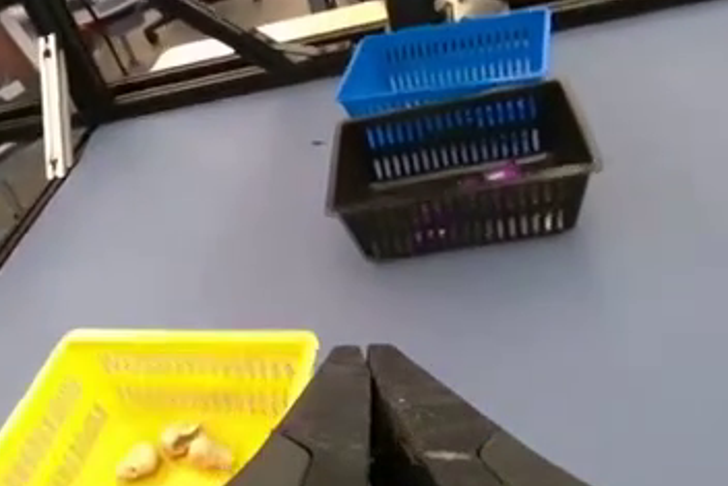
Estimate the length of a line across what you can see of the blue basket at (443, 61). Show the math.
Real size ≈ 15.8 cm
Edge pixels: (342, 81), (550, 41)
Apparent size = sqrt((550 - 342)^2 + (81 - 41)^2) = 212 px
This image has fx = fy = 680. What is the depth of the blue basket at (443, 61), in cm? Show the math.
Depth = focal length * real size / apparent size = 680 * 15.8 / 212 = 50.7 cm
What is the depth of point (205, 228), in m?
0.54
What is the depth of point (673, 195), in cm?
41.5
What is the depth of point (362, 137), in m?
0.48
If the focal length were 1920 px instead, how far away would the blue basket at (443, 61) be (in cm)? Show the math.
Depth = focal length * real size / apparent size = 1920 * 15.8 / 212 = 143.1 cm
